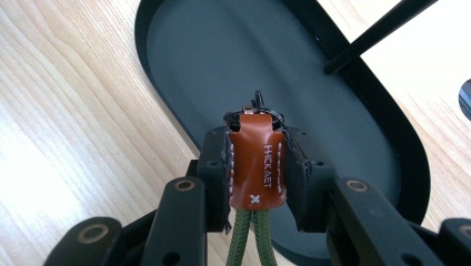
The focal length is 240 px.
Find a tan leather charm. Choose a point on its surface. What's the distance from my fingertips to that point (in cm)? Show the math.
Where the fingertips would meet: at (254, 146), depth ≈ 11.2 cm
Tan leather charm: at (257, 188), depth ≈ 9.4 cm
Forward = object depth − fingertip depth = 9.4 − 11.2 = -1.8 cm
Right of the fingertips ≈ 0.0 cm
Down from the fingertips ≈ 1.5 cm
Total distance = √(forward² + right² + down²) = √((-1.8)² + 0.0² + 1.5²) = 2.3 cm
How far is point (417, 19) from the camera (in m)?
0.246
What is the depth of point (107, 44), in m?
0.219
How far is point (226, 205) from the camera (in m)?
0.079
